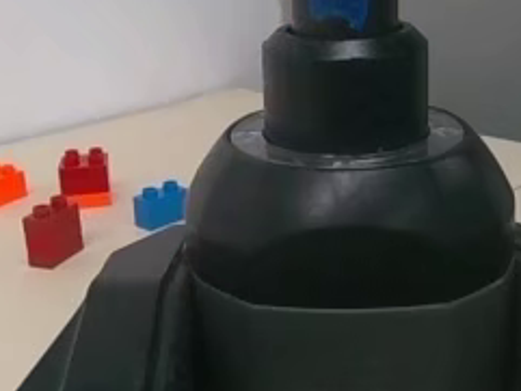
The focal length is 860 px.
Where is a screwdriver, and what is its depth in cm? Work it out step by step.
Location: (342, 368)
Edges: (189, 277), (513, 277)
Size in the image = 513 − 189 = 324 px
Actual size ≈ 3.1 cm
Depth = focal length × actual size ÷ size in the image = 860 × 3.1 ÷ 324 = 8.2 cm
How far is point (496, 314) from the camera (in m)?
0.081
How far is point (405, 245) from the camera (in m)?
0.076
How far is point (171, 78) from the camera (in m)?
0.829
